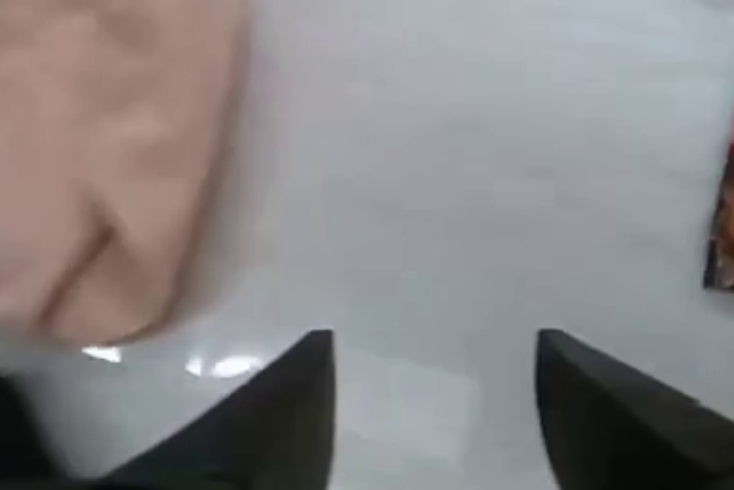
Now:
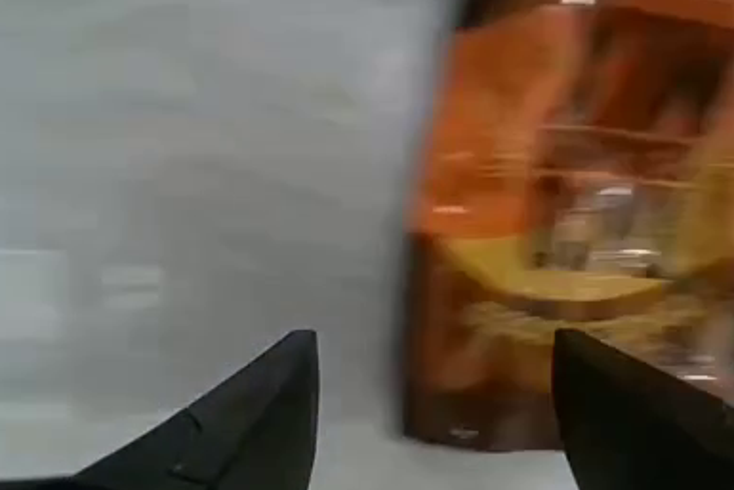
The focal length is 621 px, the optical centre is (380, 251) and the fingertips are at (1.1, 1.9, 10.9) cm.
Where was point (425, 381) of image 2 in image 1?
[730, 244]
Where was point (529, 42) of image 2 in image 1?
out of view
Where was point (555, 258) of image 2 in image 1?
out of view
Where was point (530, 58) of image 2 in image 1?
out of view
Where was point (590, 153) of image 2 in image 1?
out of view
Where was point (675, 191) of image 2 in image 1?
out of view
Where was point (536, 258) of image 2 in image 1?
out of view
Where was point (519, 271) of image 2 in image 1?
out of view
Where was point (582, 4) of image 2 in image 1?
out of view
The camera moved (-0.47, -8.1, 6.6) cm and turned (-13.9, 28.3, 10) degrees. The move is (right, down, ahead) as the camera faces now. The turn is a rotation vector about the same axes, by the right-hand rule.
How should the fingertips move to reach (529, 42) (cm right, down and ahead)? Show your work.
In image 1: out of view, so can't triangulate
Depth ≈ 12.0 cm
Right of the camera = (x - centre x) × depth / focal length = (529 - 380) × 12.0 / 621 = 2.9 cm
Down from the camera = (y - centre y) × depth / focal length = (42 - 251) × 12.0 / 621 = -4.0 cm
Offset = (right, down, depth) - fingertips = (2.9, -4.0, 12.0) - (1.1, 1.9, 10.9) = (1.8, -5.9, 1.1) cm
Is that point where the fingertips would close? no
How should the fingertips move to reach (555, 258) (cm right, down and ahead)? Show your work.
In image 1: out of view, so can't triangulate
Depth ≈ 13.1 cm
Right of the camera = (x - centre x) × depth / focal length = (555 - 380) × 13.1 / 621 = 3.7 cm
Down from the camera = (y - centre y) × depth / focal length = (258 - 251) × 13.1 / 621 = 0.1 cm
Offset = (right, down, depth) - fingertips = (3.7, 0.1, 13.1) - (1.1, 1.9, 10.9) = (2.6, -1.8, 2.2) cm
Is that point where the fingertips would close? no
